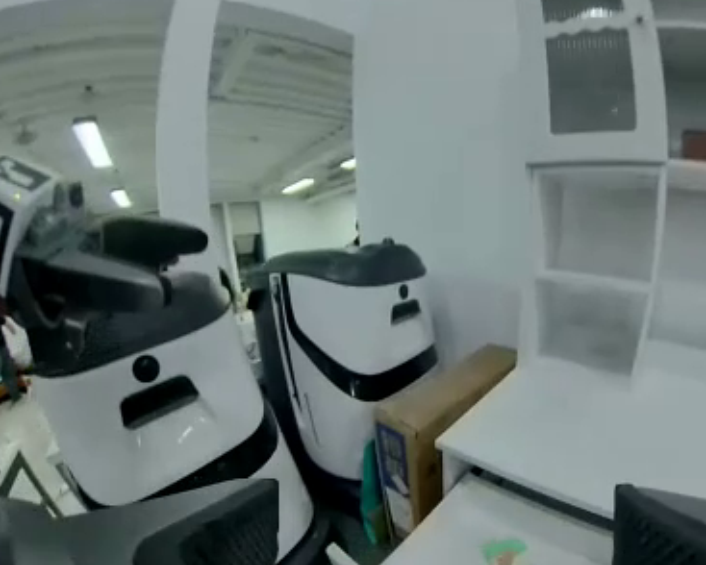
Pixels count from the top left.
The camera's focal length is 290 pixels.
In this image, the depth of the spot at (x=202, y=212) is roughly 147.2 centimetres.
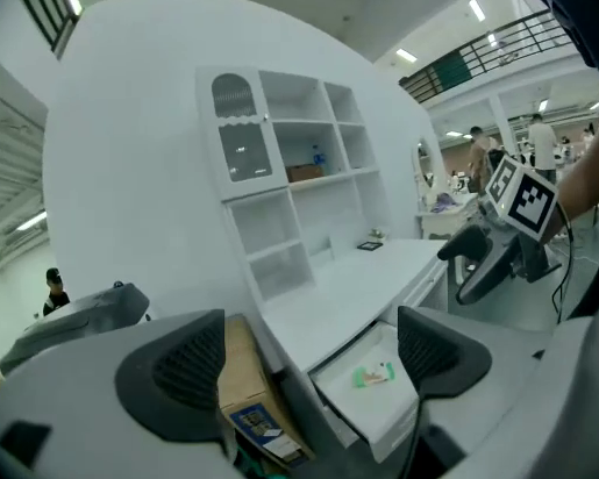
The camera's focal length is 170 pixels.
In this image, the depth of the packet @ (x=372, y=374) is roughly 51.6 centimetres.
